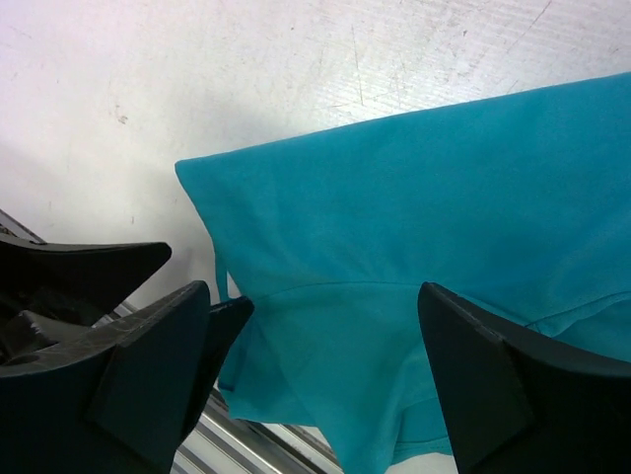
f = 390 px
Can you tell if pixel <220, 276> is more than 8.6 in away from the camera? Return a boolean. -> True
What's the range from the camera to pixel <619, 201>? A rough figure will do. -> Approx. 7 in
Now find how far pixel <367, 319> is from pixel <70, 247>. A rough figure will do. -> Approx. 7 in
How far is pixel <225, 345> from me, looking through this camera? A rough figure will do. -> Approx. 9 in
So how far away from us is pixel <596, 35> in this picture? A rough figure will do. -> Approx. 7 in
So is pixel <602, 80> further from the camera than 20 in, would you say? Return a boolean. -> False
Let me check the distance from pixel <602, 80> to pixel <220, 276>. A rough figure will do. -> Approx. 10 in
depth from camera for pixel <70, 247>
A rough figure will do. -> Approx. 9 in
